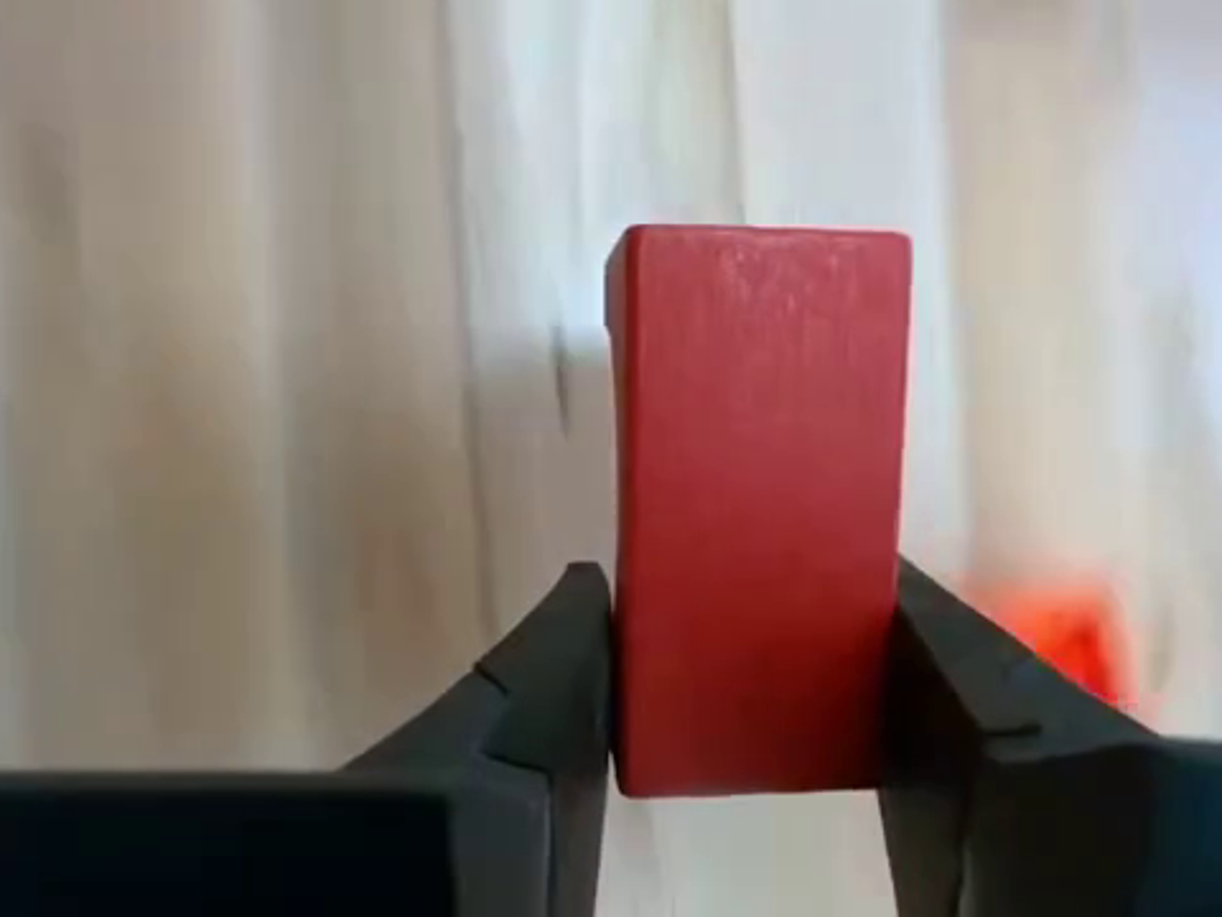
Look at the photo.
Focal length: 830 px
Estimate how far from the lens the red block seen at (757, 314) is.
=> 0.080 m
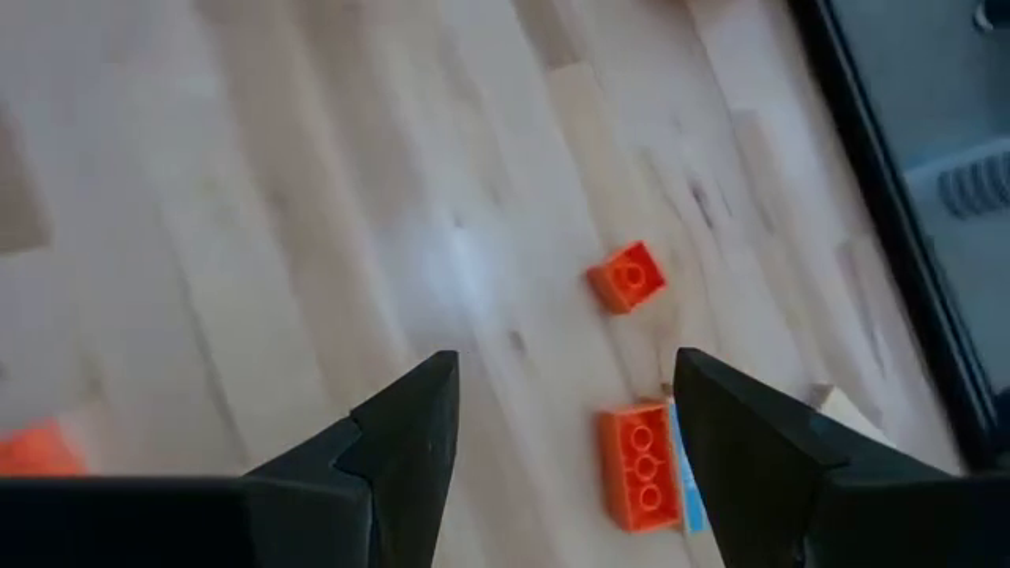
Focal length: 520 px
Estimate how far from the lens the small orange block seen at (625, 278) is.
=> 0.290 m
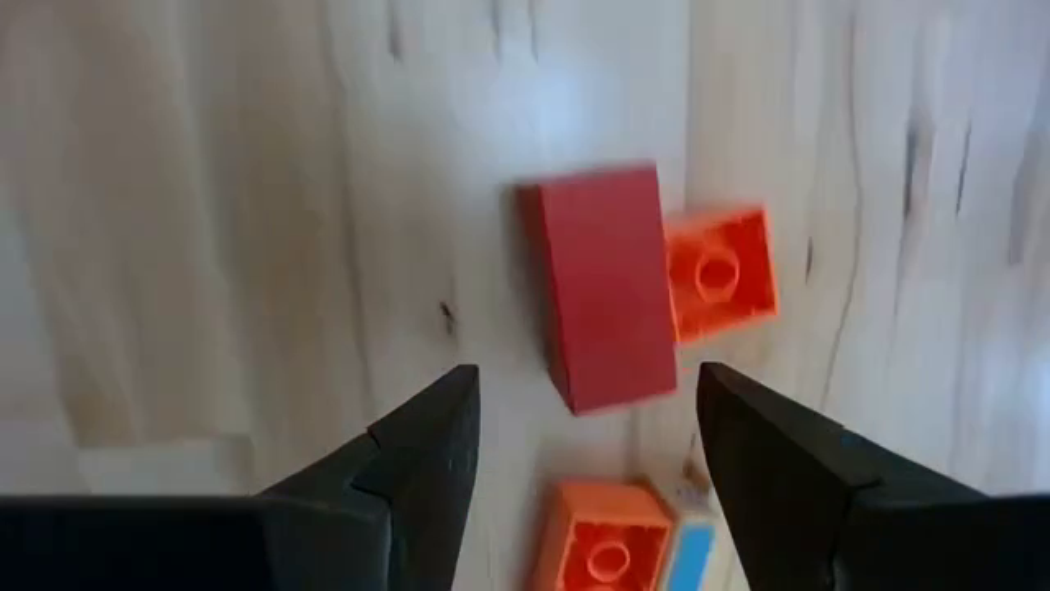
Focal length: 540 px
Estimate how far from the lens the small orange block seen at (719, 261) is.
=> 0.144 m
